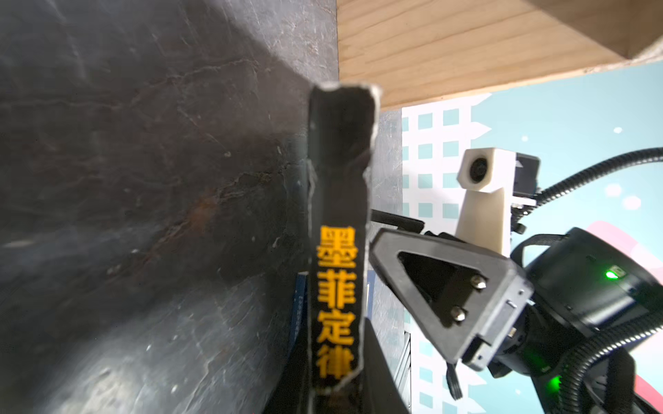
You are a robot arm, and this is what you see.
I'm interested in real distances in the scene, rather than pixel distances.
Prompt: Based on this photo, what's the distance between the point at (596, 296) and the point at (159, 400)? Reply in plain English.
Response: From the point at (596, 296) to the point at (159, 400) it is 267 millimeters.

Prompt: As seen in the photo, which lies farther from the camera: the point at (536, 142) or the point at (438, 78)? Reply in plain English.
Response: Between the point at (438, 78) and the point at (536, 142), the one that lies farther from the camera is the point at (536, 142).

Prompt: please estimate depth for the point at (403, 343)
Reply in plain English.
Response: From the viewpoint of this photo, the point at (403, 343) is 492 millimeters away.

Prompt: distance between the point at (403, 343) and the point at (69, 250)? Reply in plain English.
Response: The estimated distance from the point at (69, 250) to the point at (403, 343) is 547 millimeters.

Prompt: What depth does the camera see the point at (183, 277) at? Reply in plain English.
Response: The point at (183, 277) sits 107 millimeters from the camera.

Prompt: how far the point at (536, 142) from the point at (438, 78)
Reply in plain English.
Response: A straight line from the point at (536, 142) to the point at (438, 78) would be 347 millimeters long.

